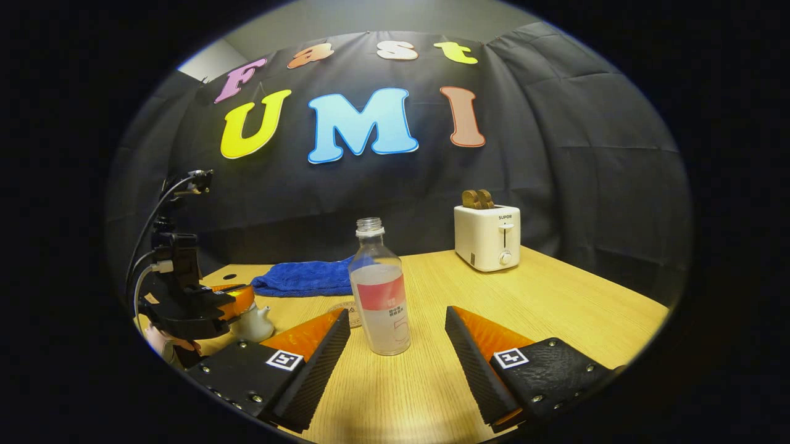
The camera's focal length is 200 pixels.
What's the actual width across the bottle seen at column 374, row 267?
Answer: 2.0 inches
